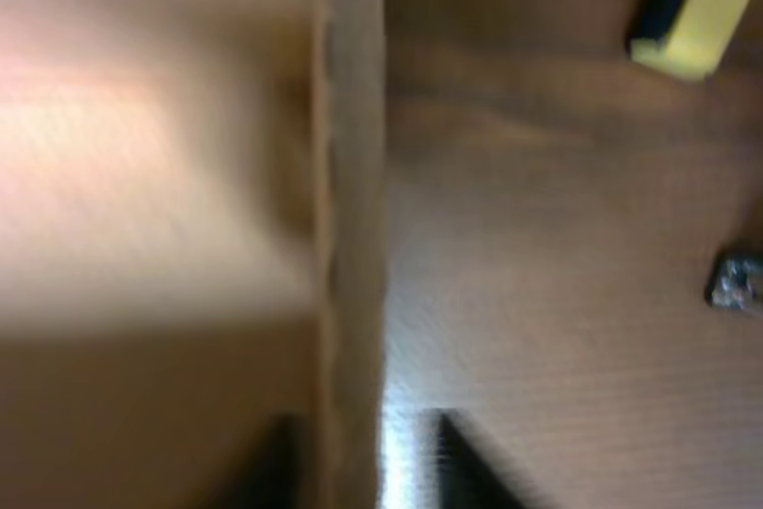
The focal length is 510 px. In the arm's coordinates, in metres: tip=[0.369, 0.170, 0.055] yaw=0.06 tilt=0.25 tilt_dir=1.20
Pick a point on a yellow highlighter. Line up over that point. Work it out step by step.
Yellow highlighter: pixel (690, 16)
Spot straight below the gripper: (343, 332)
Error right in the image ~ 0.091 m
Error up in the image ~ 0.092 m
Image right, in the arm's axes = (cos(yaw), sin(yaw)) = (cos(0.06), sin(0.06)) = (0.998, 0.060)
Image up, in the arm's axes = (-sin(yaw), cos(yaw)) = (-0.060, 0.998)
Move = error right * image right + error up * image up = 0.091 * (0.998, 0.060) + 0.092 * (-0.060, 0.998) = (0.085, 0.097) m
Target = tip + move = (0.369, 0.170) + (0.085, 0.097) = (0.454, 0.267) m
Length of the move = sqrt(0.085**2 + 0.097**2) = 0.129 m
Already lined up (within 0.02 m)? 0.129 >= 0.02, so no
